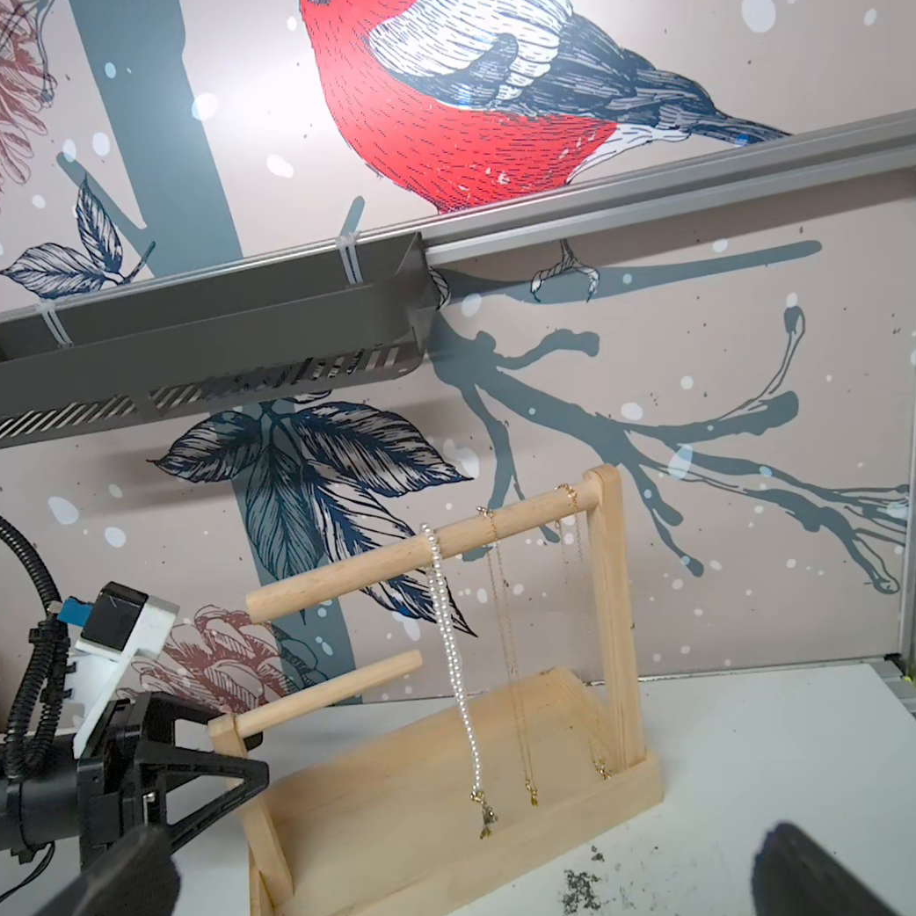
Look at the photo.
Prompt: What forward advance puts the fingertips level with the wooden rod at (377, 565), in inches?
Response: Roughly 9.0 inches.

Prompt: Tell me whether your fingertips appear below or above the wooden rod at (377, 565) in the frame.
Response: Below.

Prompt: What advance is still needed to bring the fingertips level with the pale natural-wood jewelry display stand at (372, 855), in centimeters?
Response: Roughly 24.0 centimeters.

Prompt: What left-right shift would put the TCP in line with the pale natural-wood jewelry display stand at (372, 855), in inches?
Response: 2.9 inches left.

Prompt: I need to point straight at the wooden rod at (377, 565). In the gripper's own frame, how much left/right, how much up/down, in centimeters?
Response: 5.2 centimeters left, 8.7 centimeters down.

